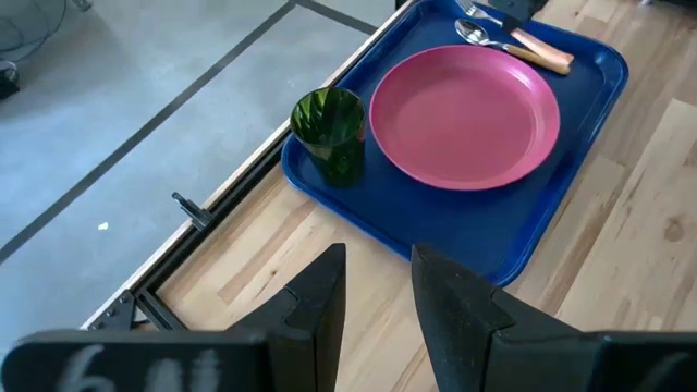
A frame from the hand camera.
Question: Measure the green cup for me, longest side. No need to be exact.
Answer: 13 cm

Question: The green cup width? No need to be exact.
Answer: 8 cm

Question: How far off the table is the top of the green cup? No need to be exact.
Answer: 11 cm

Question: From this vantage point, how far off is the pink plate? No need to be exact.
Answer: 51 cm

